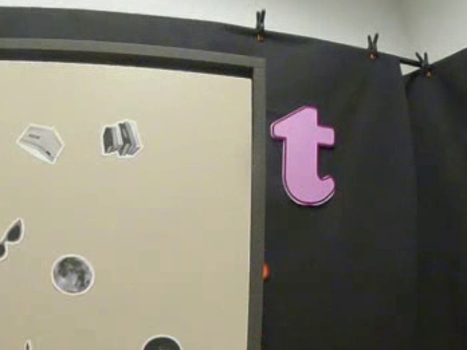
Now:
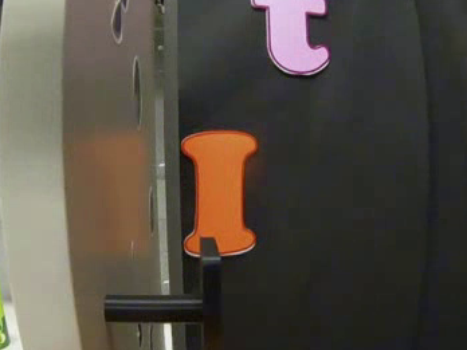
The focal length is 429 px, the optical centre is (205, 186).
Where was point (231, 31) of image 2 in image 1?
hidden
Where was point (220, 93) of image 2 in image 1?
hidden
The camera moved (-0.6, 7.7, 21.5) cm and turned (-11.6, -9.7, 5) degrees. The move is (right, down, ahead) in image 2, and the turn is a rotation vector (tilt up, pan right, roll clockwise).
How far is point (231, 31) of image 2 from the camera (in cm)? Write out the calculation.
Same point in image 1: hidden, so can't triangulate
Depth by eye ≈ 91.4 cm
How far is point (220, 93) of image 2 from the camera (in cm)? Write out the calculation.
Same point in image 1: hidden, so can't triangulate
Depth by eye ≈ 92.3 cm
